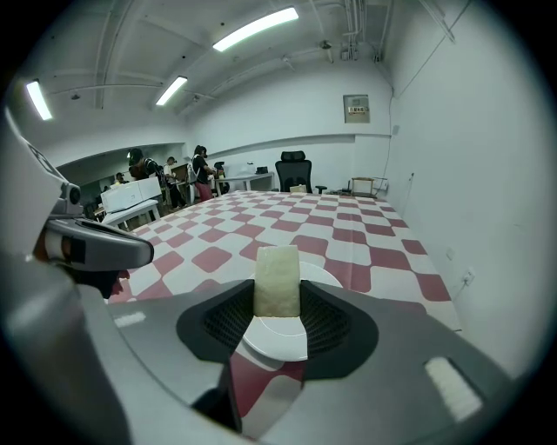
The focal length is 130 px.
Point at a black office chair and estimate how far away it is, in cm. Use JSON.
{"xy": [292, 170], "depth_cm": 180.5}
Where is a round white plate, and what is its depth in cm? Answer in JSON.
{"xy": [325, 277], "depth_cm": 19.1}
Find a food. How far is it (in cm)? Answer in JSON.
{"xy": [276, 272], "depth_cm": 9.6}
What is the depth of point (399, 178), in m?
1.578
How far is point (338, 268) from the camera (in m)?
0.219
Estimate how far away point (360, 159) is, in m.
2.100
